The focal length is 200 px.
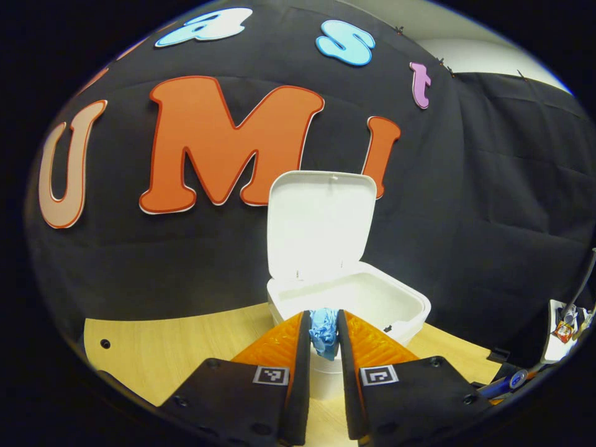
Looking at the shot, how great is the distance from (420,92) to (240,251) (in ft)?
3.075

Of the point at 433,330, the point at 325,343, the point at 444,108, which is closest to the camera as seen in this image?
the point at 325,343

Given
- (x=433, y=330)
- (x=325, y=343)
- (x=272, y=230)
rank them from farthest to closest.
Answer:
1. (x=433, y=330)
2. (x=272, y=230)
3. (x=325, y=343)

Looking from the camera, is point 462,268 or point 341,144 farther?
point 462,268

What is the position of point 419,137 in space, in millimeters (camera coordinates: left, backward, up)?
(-483, -629, 410)

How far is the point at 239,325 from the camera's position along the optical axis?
50.2 cm

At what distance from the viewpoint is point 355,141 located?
511 millimetres

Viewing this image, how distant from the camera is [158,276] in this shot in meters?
0.373

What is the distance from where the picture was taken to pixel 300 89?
38.0cm

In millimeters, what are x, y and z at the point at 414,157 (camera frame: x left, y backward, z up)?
(-443, -637, 300)

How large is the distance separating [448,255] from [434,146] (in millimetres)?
597

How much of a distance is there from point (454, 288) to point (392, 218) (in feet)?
1.858

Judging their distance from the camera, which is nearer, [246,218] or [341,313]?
[341,313]

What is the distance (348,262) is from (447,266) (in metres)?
0.725

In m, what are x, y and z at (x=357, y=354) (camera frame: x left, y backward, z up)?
(-0.029, -0.082, -0.080)

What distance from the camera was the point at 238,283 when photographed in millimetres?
509

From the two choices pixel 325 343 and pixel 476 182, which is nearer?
pixel 325 343

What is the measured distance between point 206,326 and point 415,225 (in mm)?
869

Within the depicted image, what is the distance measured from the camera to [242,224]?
466 mm

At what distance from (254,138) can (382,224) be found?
537 millimetres

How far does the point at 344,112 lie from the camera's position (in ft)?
1.503

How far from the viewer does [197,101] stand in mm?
291

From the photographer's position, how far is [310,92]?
39.4cm
